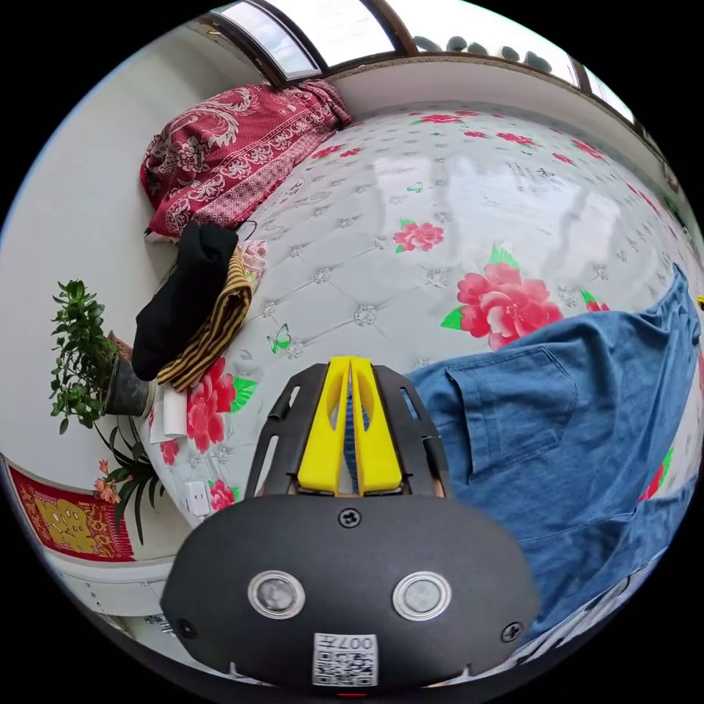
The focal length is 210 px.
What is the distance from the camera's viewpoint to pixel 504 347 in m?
0.174

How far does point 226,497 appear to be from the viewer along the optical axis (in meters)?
0.235

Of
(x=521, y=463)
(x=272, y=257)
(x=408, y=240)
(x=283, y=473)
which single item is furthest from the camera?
(x=272, y=257)

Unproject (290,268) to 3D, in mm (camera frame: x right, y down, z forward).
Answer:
(-110, -155, 331)

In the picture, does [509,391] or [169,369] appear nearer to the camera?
[509,391]

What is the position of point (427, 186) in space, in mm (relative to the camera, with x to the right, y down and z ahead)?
(142, -329, 300)

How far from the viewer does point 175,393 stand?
0.306 m

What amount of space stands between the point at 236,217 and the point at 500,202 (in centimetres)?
68.6

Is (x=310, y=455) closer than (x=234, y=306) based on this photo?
Yes

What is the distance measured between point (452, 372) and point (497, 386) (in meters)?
0.043

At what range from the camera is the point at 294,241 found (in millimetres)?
360

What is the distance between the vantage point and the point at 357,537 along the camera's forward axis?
0.134ft

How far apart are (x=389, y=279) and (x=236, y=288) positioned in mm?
220

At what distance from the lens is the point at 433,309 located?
0.725ft

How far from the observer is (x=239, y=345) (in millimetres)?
314

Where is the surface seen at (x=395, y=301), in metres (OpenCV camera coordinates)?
(0.051, -0.067, 0.241)

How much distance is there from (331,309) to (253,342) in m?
0.139

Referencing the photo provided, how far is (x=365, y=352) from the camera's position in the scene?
0.233 m

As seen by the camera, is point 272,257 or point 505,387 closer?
point 505,387

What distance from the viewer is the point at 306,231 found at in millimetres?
359

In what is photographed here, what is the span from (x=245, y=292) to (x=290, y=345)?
11.4cm

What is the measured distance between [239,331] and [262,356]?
0.088 meters

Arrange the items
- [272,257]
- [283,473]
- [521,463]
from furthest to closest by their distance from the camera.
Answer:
[272,257], [521,463], [283,473]
